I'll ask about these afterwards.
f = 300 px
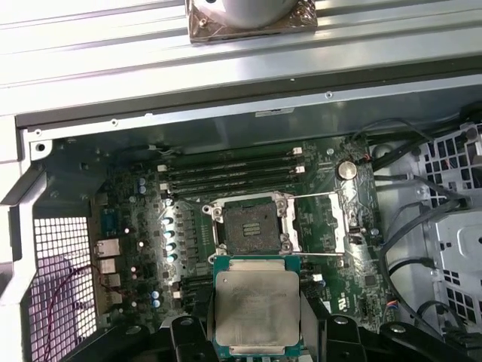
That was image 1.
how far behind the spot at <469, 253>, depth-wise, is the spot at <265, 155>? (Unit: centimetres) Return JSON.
{"estimate_cm": 9.0}
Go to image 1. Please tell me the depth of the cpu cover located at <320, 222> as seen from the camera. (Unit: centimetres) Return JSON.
{"estimate_cm": 33.0}
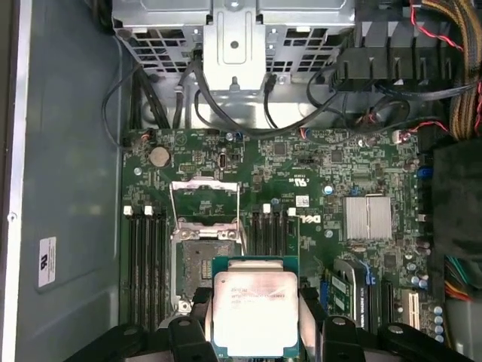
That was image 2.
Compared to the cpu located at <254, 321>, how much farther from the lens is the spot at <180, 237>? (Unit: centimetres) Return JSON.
{"estimate_cm": 14.7}
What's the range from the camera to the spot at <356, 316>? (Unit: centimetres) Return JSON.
{"estimate_cm": 22.6}
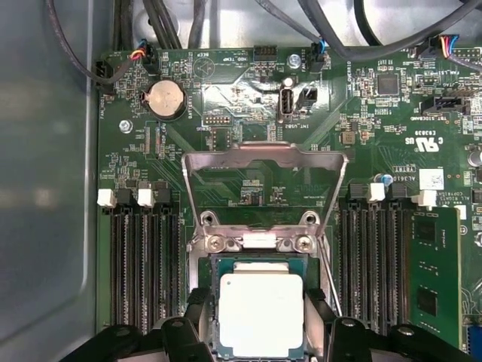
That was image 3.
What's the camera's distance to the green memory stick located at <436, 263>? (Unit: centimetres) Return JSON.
{"estimate_cm": 13.6}
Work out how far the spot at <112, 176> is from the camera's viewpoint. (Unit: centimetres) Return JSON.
{"estimate_cm": 16.7}
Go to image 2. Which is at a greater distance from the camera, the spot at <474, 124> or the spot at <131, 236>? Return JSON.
{"estimate": "spot at <131, 236>"}
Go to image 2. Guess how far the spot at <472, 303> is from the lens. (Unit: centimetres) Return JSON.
{"estimate_cm": 26.3}
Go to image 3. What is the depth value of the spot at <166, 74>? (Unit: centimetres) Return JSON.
{"estimate_cm": 16.9}
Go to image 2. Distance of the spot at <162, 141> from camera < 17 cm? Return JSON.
{"estimate": false}
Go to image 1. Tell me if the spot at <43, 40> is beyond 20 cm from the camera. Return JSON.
{"estimate": true}
